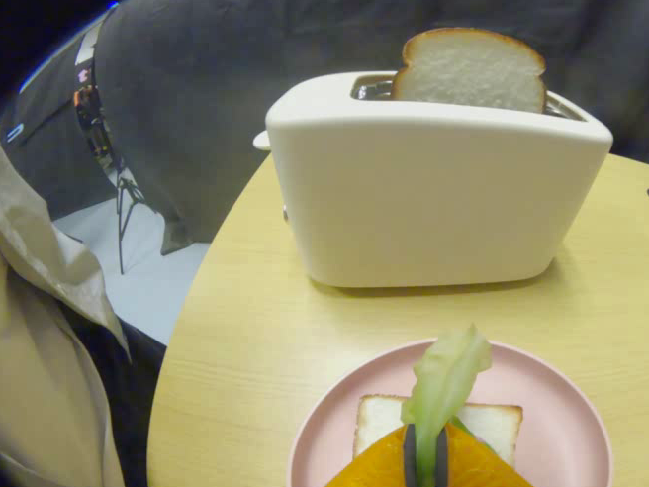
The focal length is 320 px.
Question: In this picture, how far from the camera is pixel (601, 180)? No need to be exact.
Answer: 34 centimeters

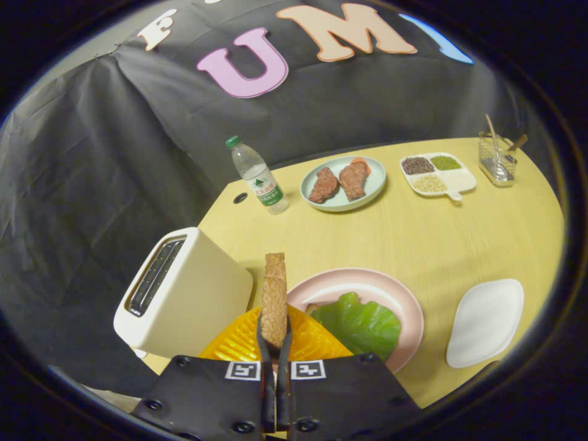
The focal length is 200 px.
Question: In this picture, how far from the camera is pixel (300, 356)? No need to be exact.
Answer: 8 centimeters

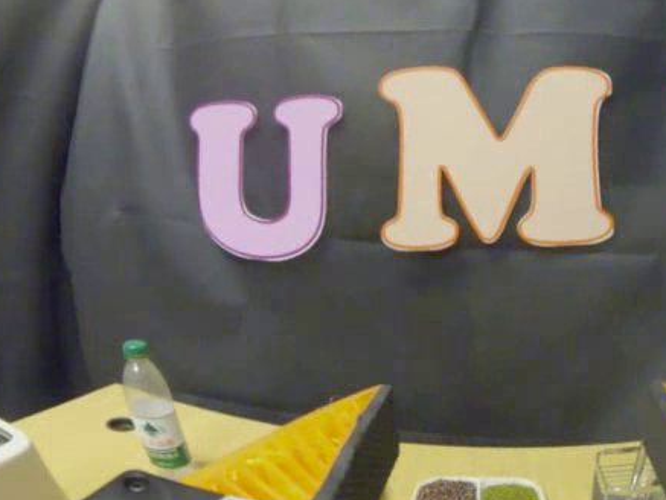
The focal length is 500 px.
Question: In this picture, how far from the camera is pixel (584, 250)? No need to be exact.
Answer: 66 centimeters

